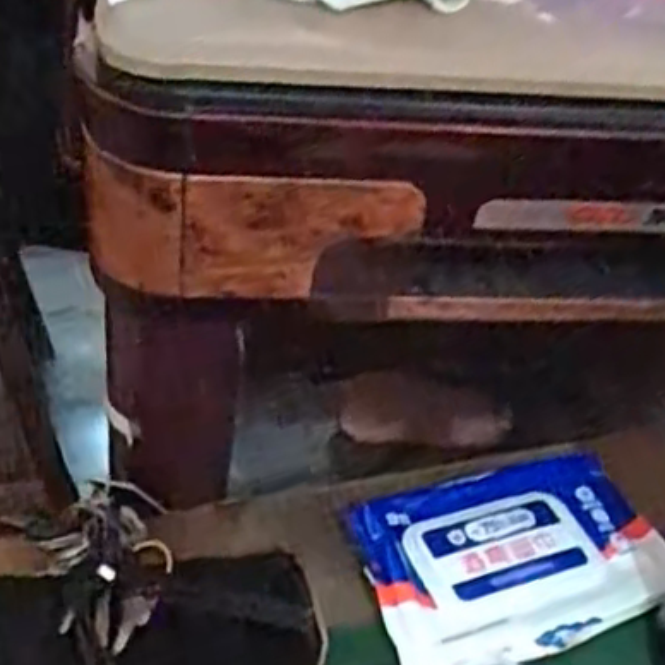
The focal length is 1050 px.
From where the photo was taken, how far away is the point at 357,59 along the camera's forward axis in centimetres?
41.0

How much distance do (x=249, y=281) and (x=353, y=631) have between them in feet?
0.580

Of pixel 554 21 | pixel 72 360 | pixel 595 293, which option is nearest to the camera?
pixel 554 21

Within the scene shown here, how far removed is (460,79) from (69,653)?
11.94 inches

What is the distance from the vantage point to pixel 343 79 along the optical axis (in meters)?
0.407

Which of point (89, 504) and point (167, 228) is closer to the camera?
point (167, 228)

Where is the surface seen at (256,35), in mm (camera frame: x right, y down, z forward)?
(-30, -115, 400)

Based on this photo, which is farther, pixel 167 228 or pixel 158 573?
pixel 158 573

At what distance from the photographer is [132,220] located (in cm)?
43.4

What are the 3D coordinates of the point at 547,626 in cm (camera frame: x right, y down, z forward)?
(10.2, 14.0, 51.1)

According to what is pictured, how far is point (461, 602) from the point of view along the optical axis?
0.516 m

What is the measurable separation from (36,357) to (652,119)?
93.7cm

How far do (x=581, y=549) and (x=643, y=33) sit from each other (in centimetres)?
25.8

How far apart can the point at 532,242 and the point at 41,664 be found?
0.289 meters

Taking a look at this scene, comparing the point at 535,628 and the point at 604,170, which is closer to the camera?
the point at 604,170

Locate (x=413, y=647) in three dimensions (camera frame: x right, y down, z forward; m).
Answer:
(0.038, 0.147, 0.500)

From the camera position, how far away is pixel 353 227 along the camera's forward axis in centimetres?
44.4

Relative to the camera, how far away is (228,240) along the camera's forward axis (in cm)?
44.3

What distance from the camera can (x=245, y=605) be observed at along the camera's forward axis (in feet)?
1.597

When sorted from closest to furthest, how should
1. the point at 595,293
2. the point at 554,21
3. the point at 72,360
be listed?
the point at 554,21
the point at 595,293
the point at 72,360

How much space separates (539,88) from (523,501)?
23.6 cm

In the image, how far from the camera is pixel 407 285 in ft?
1.562

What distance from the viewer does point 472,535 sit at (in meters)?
0.543
